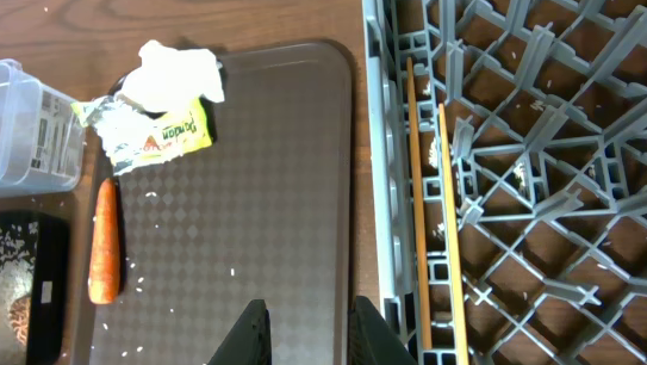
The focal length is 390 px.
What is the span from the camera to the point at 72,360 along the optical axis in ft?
1.323

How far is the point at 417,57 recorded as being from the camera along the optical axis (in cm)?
35.2

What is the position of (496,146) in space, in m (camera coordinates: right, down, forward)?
(0.140, -0.030, 0.317)

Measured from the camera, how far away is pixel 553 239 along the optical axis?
0.975 ft

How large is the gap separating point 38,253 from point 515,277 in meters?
0.470

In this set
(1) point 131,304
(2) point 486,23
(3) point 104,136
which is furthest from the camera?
(3) point 104,136

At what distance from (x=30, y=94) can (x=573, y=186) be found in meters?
0.518

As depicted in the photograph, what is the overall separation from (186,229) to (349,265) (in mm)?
176

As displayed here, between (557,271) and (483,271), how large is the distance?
0.171 feet

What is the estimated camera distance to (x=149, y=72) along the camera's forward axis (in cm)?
41.0

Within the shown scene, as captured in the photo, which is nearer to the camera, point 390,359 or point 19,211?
point 390,359

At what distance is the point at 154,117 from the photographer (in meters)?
0.423

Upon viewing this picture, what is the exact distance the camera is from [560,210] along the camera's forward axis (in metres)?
0.247

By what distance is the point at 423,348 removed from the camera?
0.293m

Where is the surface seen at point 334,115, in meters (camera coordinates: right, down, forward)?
(0.010, -0.064, 0.372)

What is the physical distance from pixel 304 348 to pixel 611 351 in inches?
9.08

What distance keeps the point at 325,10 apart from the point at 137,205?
0.292 m

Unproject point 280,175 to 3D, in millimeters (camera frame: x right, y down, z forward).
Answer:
(-42, -6, 377)

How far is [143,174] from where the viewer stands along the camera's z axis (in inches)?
16.82

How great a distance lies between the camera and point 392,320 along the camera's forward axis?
24.0cm

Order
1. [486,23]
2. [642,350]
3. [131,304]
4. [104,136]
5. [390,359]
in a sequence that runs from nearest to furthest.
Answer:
[390,359] < [642,350] < [486,23] < [131,304] < [104,136]

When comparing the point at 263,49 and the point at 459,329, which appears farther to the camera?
the point at 263,49

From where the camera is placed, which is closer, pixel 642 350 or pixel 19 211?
pixel 642 350
